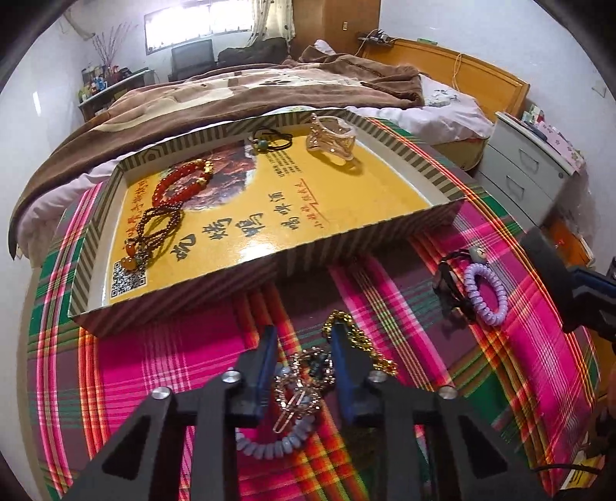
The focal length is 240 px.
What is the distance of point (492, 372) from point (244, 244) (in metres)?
0.20

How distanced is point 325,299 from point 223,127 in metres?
0.25

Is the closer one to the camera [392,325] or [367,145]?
[392,325]

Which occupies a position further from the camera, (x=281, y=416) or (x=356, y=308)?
(x=356, y=308)

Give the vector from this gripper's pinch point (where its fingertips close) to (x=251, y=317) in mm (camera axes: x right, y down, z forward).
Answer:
(-33, -6, 9)

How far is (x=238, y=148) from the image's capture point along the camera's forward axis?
261mm

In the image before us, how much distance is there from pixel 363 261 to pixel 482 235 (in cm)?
14.7

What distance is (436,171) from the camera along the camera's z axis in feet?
0.63

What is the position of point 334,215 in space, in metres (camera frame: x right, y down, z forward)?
(0.024, -0.045, 0.190)

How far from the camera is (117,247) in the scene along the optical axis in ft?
0.55

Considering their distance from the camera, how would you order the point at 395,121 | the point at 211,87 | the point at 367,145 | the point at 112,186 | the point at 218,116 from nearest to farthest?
the point at 112,186 → the point at 367,145 → the point at 218,116 → the point at 395,121 → the point at 211,87

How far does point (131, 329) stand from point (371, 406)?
153 mm

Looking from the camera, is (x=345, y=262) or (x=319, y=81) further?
(x=319, y=81)

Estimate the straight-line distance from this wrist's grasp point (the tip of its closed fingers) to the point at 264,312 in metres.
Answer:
0.03

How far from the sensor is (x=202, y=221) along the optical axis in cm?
18.1

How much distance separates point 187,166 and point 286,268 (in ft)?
0.61

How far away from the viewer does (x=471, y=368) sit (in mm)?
118

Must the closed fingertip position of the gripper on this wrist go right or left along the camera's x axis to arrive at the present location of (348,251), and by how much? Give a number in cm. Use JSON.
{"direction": "right", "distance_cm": 2.9}

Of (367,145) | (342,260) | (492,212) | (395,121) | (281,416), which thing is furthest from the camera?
(395,121)

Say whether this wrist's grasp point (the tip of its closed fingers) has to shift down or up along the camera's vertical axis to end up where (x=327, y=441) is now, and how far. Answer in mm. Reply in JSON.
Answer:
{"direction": "down", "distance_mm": 54}

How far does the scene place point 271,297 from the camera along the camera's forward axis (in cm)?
14.9

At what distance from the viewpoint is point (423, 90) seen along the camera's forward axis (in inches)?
32.44

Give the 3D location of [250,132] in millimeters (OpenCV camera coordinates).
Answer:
(-72, -180, 268)

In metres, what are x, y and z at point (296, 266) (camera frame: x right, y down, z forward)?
(-0.005, -0.002, 0.145)

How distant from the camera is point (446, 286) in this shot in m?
0.14

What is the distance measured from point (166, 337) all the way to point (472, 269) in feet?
0.73

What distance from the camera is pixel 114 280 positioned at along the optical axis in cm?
14.7
